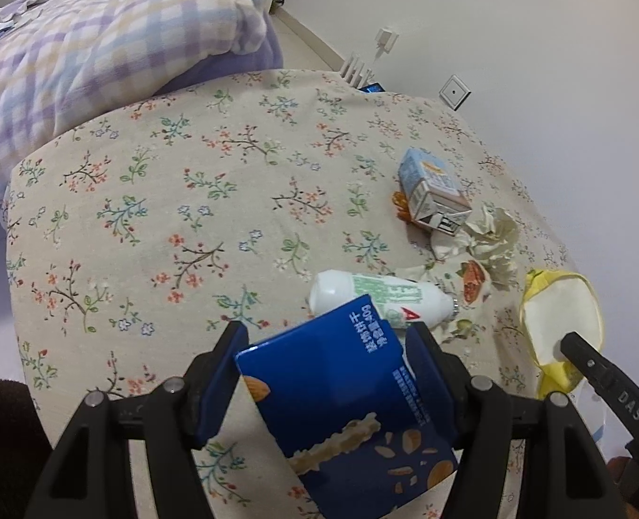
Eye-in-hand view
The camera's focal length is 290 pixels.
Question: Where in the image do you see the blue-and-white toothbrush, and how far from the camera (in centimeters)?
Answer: can't see any blue-and-white toothbrush

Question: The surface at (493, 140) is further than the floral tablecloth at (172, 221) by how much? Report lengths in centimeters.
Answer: ~44.4 centimeters

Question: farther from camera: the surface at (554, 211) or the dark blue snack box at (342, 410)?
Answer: the surface at (554, 211)

